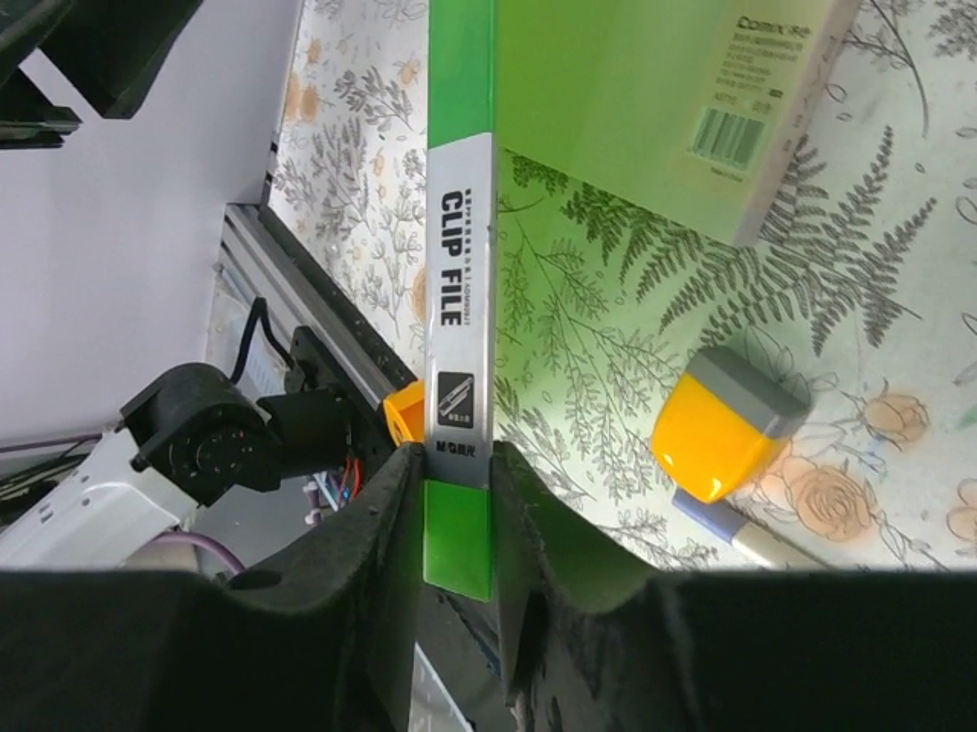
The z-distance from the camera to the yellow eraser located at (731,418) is 24.3 centimeters.
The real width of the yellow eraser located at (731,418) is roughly 4.4 centimeters.
